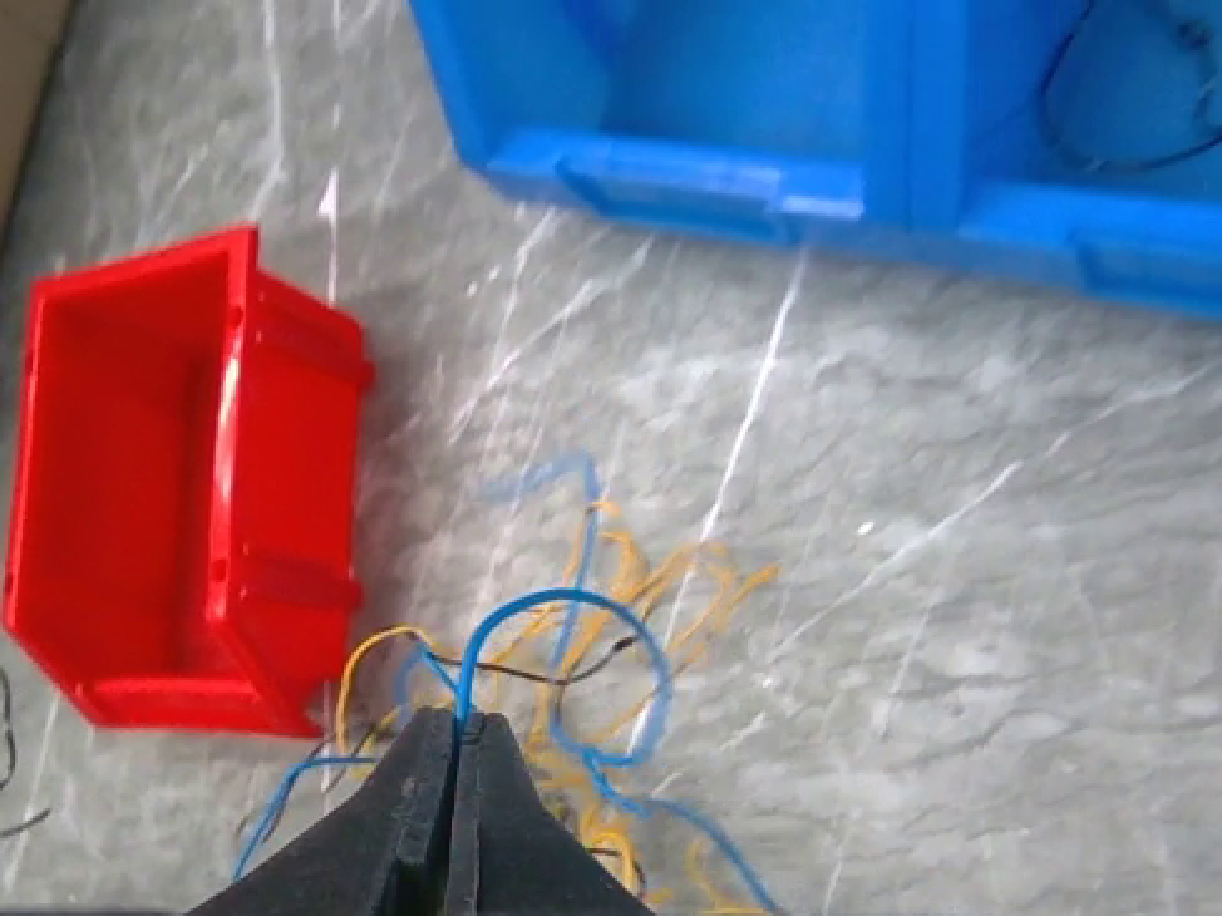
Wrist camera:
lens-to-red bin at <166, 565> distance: 481 mm
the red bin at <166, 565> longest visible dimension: 186 mm
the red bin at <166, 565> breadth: 132 mm
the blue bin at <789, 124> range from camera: 361 mm
